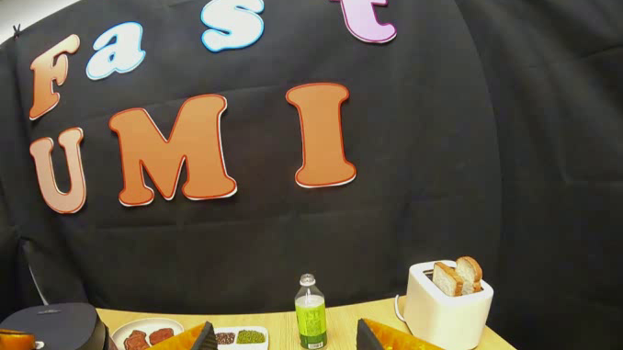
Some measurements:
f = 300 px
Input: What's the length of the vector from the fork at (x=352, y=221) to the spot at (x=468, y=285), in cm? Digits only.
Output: No fork visible.
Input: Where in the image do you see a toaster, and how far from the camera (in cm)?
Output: (x=447, y=306), 40.8 cm
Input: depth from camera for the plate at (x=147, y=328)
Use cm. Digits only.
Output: 57.9
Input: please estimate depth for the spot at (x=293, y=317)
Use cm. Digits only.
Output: 69.2
